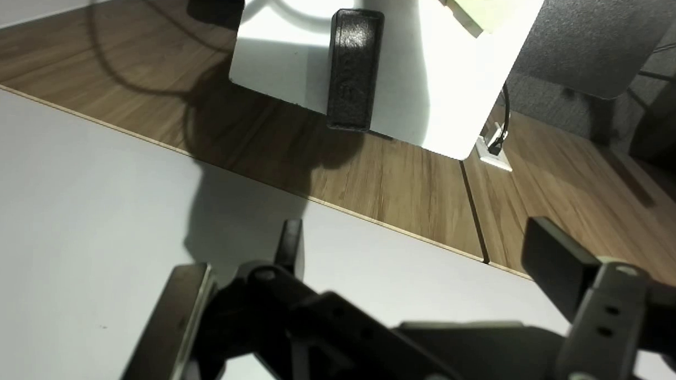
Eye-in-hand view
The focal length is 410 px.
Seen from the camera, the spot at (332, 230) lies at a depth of 592 millimeters.
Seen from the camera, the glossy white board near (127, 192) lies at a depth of 521 millimeters.
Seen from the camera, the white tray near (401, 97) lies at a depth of 466 millimeters.
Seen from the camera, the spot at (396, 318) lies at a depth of 497 millimeters.
